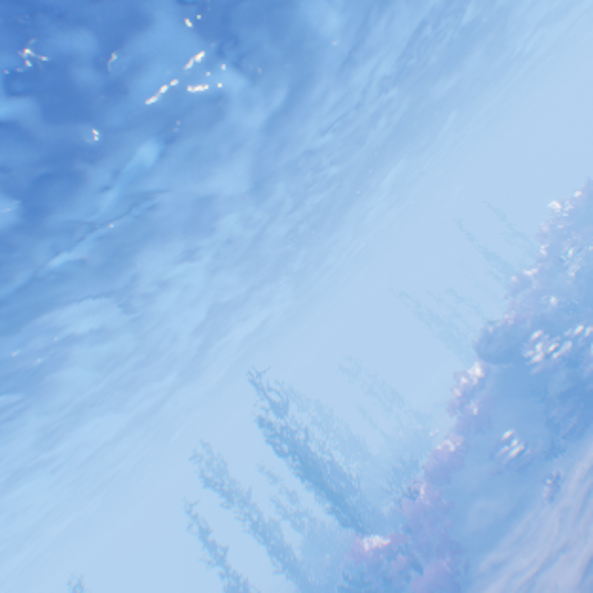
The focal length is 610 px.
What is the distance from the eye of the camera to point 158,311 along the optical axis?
977 inches

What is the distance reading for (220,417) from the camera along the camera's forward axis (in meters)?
72.7

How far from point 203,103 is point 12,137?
4866 millimetres

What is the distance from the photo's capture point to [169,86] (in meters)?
12.9

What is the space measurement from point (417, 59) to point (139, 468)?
146 feet

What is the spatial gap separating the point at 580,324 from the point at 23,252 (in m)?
15.7

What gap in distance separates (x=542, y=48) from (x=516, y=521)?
36062mm

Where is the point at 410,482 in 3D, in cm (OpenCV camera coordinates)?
(475, 735, 2564)

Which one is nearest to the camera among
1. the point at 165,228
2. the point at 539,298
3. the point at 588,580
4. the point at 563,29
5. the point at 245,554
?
the point at 588,580

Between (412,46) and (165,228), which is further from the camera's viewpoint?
(412,46)

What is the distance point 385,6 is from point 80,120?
10180 millimetres

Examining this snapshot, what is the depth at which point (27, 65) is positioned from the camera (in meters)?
9.71

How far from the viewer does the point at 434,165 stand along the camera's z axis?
45.9 m

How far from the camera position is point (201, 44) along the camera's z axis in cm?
1242

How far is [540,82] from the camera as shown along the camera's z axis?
2088 inches

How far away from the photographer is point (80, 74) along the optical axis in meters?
10.7

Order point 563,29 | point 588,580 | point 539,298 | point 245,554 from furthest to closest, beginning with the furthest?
point 245,554, point 563,29, point 539,298, point 588,580

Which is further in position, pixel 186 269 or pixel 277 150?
pixel 186 269

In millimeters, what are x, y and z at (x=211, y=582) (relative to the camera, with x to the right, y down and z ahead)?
(-9787, 33579, 79236)

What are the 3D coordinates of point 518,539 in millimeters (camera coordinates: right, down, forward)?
(5494, 5807, 15387)

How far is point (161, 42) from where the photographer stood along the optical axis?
1150 centimetres

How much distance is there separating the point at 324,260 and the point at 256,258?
14337 mm
